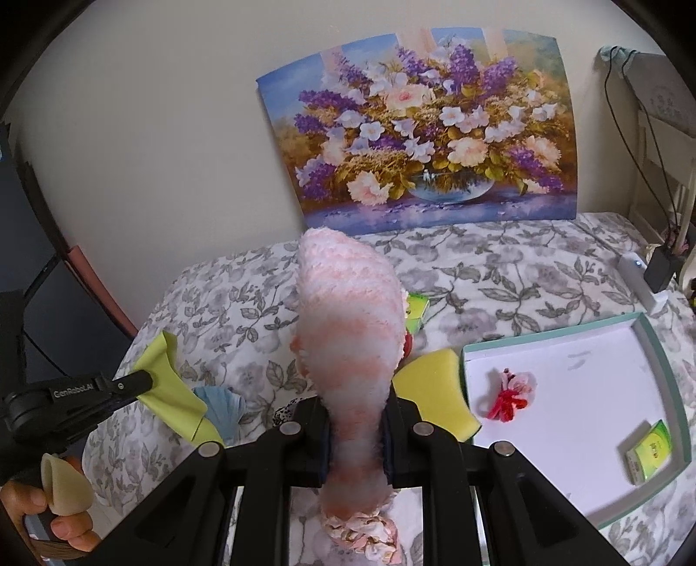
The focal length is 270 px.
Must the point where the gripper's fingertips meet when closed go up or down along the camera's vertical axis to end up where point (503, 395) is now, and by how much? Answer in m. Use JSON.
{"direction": "down", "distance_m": 0.054}

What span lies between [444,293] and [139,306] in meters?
1.392

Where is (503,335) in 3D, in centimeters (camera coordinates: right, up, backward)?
(19.2, -3.6, -30.1)

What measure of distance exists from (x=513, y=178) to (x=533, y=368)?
1.179 feet

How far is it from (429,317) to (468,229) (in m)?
0.231

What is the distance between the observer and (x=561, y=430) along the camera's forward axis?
0.636ft

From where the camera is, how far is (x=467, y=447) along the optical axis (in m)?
0.070

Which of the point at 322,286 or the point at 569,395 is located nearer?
the point at 322,286

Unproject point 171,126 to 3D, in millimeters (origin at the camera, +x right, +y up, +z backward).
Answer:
(-469, 466, -454)

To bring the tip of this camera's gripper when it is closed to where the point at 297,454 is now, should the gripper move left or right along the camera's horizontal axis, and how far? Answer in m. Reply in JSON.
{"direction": "left", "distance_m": 0.018}

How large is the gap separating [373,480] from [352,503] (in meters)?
0.013

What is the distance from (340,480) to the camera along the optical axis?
83mm

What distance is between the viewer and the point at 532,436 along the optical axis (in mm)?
205

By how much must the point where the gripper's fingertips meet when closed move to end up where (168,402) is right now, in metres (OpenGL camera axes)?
(-0.163, -0.047, -0.055)

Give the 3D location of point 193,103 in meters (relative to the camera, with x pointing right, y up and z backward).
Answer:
(-0.378, 0.483, -0.411)

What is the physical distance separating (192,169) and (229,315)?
42.0cm

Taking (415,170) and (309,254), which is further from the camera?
(415,170)

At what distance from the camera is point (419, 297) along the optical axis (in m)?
0.355

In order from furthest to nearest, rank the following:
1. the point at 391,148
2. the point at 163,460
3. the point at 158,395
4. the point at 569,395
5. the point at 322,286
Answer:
the point at 391,148
the point at 163,460
the point at 569,395
the point at 158,395
the point at 322,286

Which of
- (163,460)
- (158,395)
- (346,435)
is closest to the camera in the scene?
(346,435)

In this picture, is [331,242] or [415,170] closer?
[331,242]

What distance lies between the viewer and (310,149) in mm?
454

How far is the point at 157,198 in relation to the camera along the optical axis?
617mm

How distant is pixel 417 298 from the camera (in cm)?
35.4

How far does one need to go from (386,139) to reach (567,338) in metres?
0.432

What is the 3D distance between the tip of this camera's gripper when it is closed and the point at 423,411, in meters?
0.136

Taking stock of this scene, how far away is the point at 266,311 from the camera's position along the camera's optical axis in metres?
0.467
